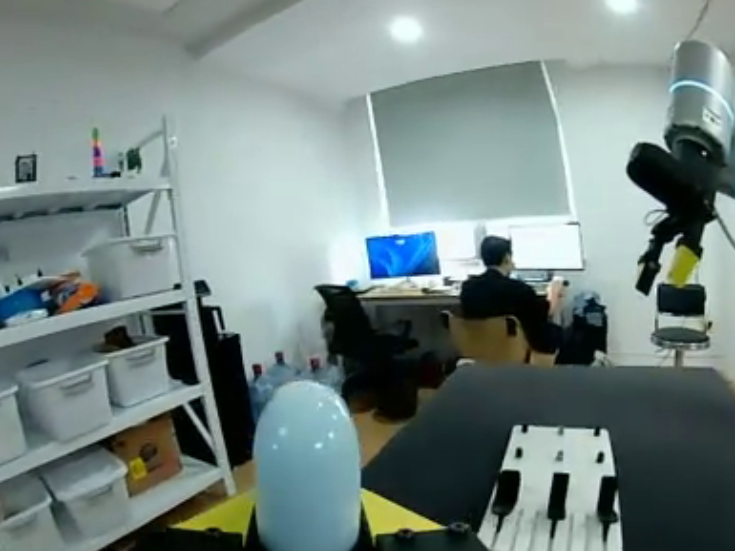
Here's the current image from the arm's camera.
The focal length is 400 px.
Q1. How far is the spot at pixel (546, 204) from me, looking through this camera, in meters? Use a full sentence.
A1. In this image, the depth of the spot at pixel (546, 204) is roughly 2.86 m.

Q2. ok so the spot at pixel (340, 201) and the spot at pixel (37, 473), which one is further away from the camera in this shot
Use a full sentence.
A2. For the spot at pixel (340, 201) versus the spot at pixel (37, 473), the deeper object is the spot at pixel (340, 201).

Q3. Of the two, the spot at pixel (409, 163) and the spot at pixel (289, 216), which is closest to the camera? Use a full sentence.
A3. In this photo, of the spot at pixel (409, 163) and the spot at pixel (289, 216), the one closer to the camera is the spot at pixel (289, 216).

